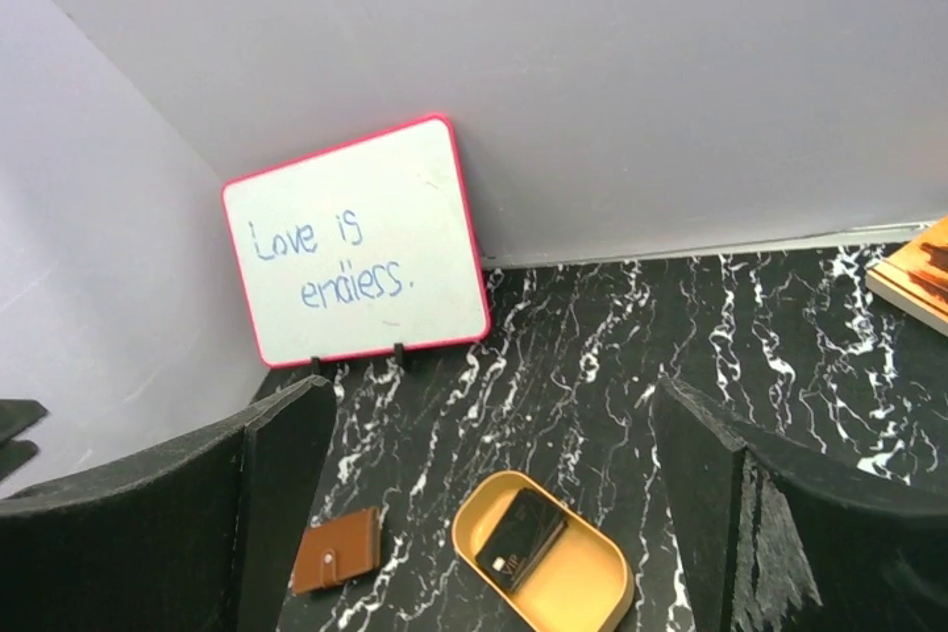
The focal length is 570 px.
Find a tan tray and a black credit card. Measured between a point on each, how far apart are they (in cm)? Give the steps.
Tan tray: at (574, 593), depth ≈ 53.7 cm
Black credit card: at (528, 529), depth ≈ 57.4 cm
Difference in the image plane ≈ 6.3 cm
Depth difference = 57.4 - 53.7 = 3.7 cm
Distance = √(difference in the image plane² + depth difference²) = √(6.3² + 3.7²) = 7.3 cm
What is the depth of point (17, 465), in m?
0.404
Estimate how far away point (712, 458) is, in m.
0.101
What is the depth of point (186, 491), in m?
0.084
